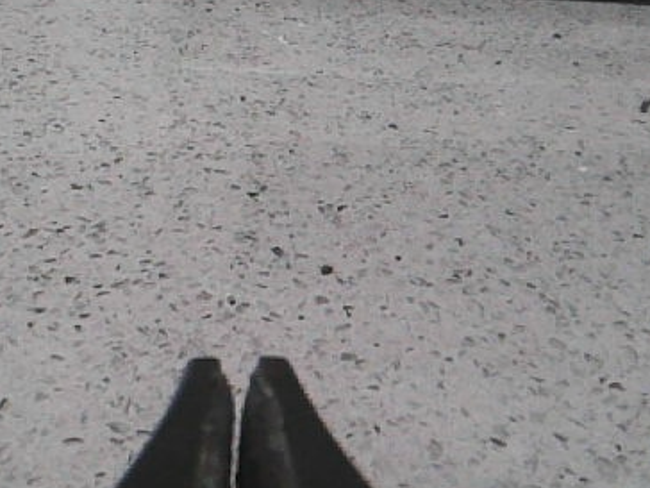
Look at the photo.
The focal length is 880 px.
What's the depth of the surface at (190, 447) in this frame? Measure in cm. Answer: 8.9cm or so.
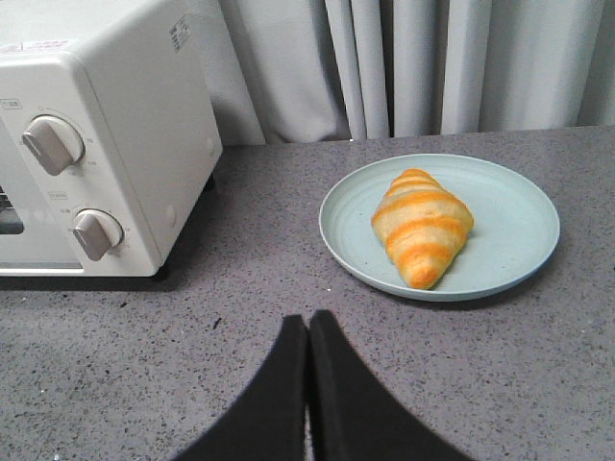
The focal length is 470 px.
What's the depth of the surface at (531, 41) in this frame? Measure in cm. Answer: 52.6cm or so.
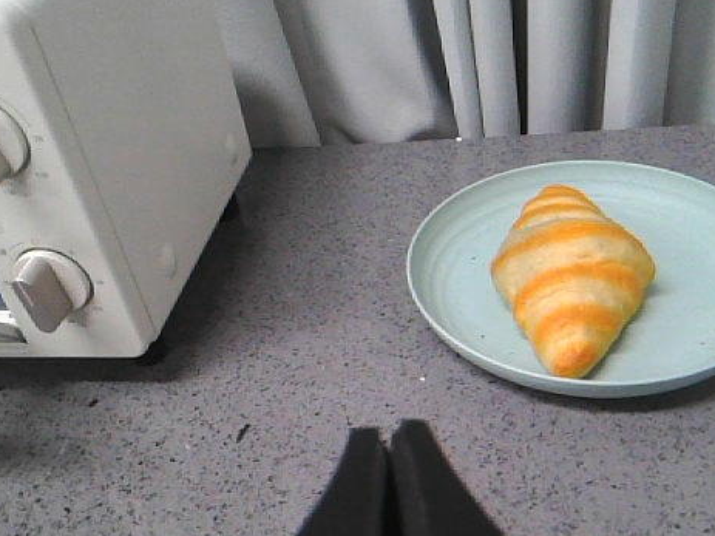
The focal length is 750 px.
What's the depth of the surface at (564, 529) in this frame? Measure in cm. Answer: 31.0cm or so.
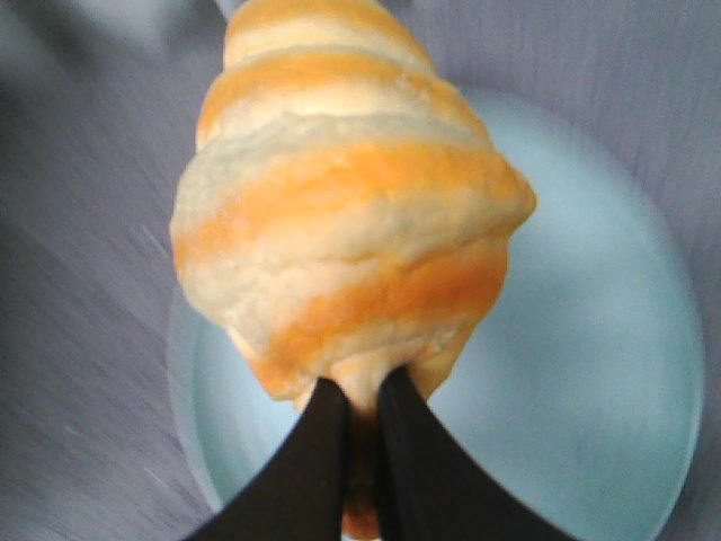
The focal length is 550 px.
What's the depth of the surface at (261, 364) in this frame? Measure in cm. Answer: 11.6cm or so.
